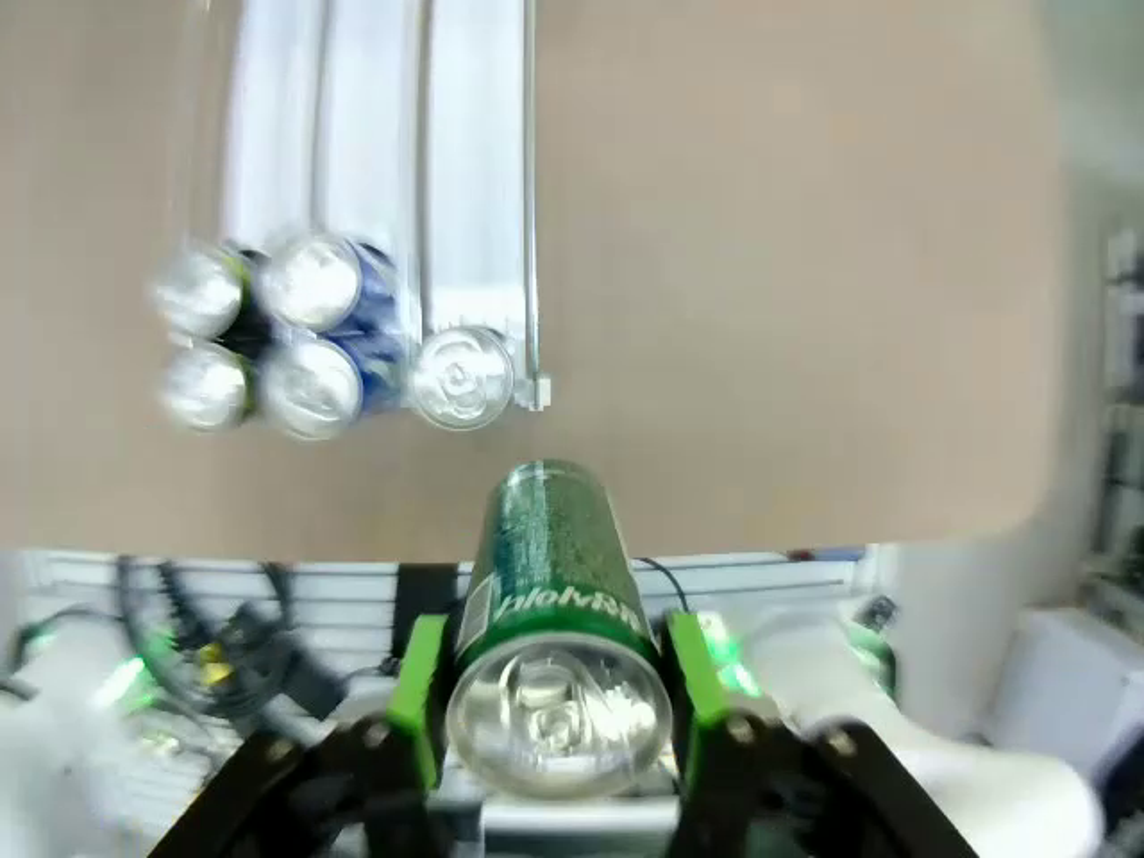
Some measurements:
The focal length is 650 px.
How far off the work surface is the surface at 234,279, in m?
0.126

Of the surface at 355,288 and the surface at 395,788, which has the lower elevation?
surface at 355,288

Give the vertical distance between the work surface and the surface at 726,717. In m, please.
0.370

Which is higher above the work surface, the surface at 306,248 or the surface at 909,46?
surface at 306,248

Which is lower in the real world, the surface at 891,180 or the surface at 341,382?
surface at 891,180

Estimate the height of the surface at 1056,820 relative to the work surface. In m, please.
0.240

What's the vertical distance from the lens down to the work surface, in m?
0.458

